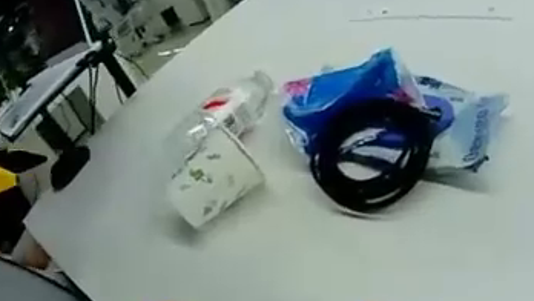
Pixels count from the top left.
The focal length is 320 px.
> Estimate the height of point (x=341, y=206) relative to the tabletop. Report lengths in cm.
Its height is 0.0 cm.
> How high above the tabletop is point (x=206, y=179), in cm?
It's 4.8 cm up.
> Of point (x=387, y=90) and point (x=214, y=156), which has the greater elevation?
It's point (x=214, y=156).
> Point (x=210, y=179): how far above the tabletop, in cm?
Its height is 4.7 cm.
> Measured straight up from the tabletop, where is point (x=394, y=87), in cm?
Its height is 3.2 cm.
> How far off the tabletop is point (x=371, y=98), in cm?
Its height is 3.1 cm.
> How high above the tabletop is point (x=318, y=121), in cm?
It's 2.9 cm up.
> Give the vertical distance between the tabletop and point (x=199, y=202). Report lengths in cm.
Its height is 3.5 cm.
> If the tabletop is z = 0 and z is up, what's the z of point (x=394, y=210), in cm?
Its height is 0.0 cm.
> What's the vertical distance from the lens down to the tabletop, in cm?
It's 21.4 cm up.
